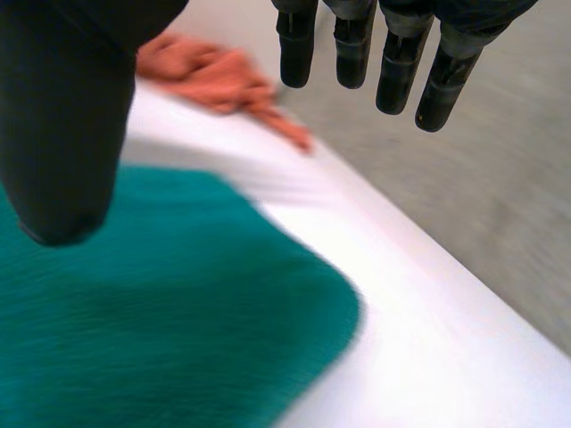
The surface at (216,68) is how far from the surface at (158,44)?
104 mm
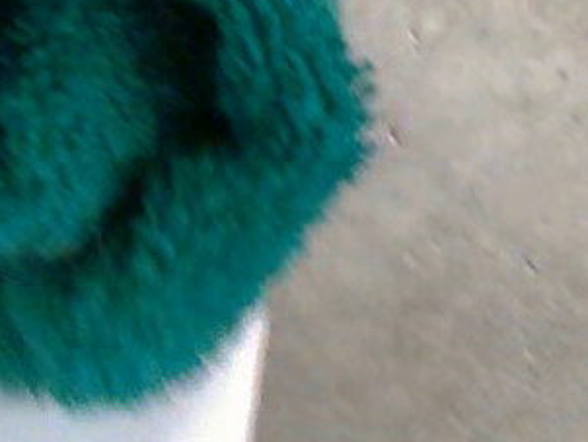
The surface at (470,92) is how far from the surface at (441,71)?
29 mm
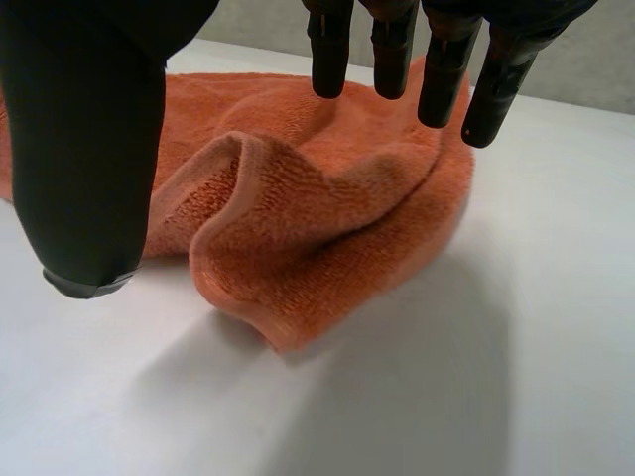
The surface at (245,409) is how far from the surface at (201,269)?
49 mm
